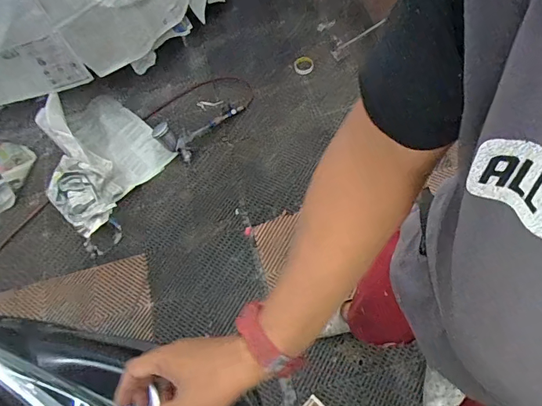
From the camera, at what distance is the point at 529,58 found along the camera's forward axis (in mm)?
198

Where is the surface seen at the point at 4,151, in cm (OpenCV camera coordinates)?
(-114.0, -22.0, 173.2)

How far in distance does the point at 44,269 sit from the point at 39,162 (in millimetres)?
455

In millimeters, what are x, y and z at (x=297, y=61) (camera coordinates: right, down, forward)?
(120, -626, 1794)

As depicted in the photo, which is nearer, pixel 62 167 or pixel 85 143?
pixel 62 167

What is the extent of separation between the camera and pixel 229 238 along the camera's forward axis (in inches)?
59.71

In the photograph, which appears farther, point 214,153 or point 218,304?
point 214,153

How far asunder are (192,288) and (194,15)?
1.148 metres

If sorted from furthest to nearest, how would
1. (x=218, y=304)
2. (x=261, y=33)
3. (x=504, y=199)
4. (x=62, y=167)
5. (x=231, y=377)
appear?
(x=261, y=33)
(x=62, y=167)
(x=218, y=304)
(x=231, y=377)
(x=504, y=199)

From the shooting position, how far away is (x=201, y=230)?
1553 mm

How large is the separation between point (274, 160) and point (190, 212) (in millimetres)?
398

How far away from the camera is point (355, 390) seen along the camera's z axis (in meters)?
1.243

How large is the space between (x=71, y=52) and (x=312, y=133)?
0.971 m

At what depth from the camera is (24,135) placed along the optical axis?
1.841 m

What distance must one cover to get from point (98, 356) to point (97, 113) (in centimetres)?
142.3

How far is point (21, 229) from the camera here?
1605 mm

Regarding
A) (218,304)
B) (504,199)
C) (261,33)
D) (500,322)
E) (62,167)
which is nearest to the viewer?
(504,199)

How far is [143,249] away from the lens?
154.7cm

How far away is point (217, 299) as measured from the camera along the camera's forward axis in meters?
1.440

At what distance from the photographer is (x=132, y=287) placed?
148.8 cm

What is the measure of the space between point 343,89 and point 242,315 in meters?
1.507

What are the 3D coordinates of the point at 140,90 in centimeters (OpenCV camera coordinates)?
(-57.8, -49.8, 179.5)
